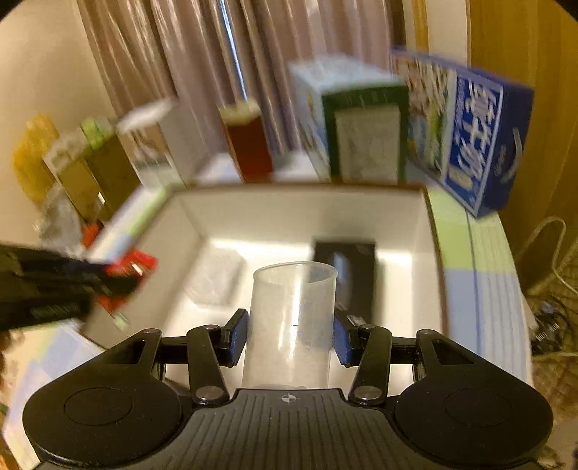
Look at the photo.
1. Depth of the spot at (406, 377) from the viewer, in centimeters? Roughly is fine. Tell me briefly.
The distance between the lens and the spot at (406, 377) is 24 centimeters.
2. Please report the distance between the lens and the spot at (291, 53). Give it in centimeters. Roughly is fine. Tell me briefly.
The spot at (291, 53) is at a depth of 102 centimeters.
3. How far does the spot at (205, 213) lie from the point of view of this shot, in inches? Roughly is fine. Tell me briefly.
Along the camera's viewing axis, the spot at (205, 213) is 15 inches out.
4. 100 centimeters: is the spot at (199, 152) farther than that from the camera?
No.
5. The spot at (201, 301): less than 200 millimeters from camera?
No.
